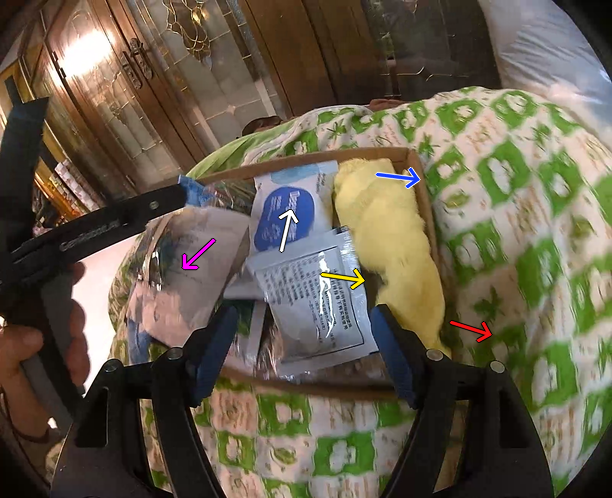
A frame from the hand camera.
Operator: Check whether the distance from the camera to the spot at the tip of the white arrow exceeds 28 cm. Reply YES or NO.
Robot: NO
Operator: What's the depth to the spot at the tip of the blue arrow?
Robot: 17.0 cm
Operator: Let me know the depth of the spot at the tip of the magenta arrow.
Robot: 18.9 cm
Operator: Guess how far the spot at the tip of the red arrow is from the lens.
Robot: 11.1 cm
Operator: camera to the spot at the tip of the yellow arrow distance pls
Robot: 14.4 cm
